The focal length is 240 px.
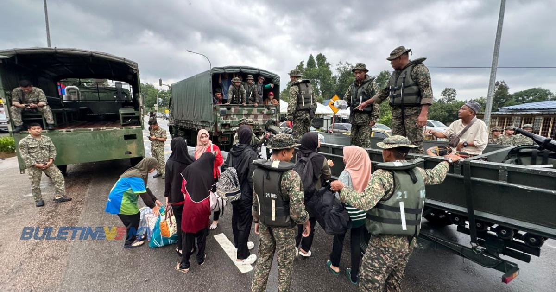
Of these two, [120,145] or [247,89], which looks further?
[247,89]

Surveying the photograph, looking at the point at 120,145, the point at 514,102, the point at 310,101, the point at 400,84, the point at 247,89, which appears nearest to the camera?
the point at 400,84

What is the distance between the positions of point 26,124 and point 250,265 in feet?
19.8

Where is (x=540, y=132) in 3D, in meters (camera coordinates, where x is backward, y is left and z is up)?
(-12.28, -13.28, 0.67)

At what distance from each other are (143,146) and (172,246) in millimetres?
3709

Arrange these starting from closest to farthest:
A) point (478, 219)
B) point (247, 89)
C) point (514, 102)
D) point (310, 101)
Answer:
point (478, 219) < point (310, 101) < point (247, 89) < point (514, 102)

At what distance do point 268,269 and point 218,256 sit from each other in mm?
1174

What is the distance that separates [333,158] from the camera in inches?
136

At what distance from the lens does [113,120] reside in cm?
850

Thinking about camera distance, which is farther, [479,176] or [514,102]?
[514,102]

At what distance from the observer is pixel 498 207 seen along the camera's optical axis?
6.59 feet

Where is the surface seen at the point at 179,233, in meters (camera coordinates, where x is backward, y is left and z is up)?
(-3.14, 1.27, -1.13)

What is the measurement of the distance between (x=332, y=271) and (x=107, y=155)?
223 inches

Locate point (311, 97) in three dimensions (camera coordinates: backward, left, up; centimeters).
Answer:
(-489, -67, 98)

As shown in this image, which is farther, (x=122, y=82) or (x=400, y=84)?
(x=122, y=82)

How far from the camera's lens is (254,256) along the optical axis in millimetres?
3055

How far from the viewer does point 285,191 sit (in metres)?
2.07

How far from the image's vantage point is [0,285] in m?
2.57

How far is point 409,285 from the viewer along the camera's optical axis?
2.56 m

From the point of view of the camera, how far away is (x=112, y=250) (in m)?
3.23

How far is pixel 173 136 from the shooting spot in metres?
11.7

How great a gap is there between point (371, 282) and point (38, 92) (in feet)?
24.3

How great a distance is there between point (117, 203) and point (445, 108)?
121 feet
